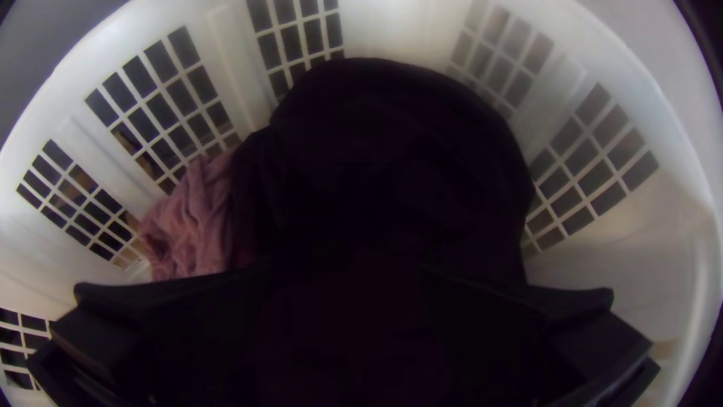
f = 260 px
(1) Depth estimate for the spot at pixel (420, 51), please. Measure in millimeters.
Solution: The spot at pixel (420, 51) sits about 222 millimeters away.
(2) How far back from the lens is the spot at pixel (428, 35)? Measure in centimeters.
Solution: I'd say 20 centimeters.
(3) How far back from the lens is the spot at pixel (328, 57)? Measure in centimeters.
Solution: Somewhere near 24 centimeters.
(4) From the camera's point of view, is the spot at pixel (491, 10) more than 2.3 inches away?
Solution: yes
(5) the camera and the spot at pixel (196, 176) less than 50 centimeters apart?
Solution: yes
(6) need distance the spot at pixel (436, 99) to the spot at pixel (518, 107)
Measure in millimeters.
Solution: About 80 millimeters, straight-line.
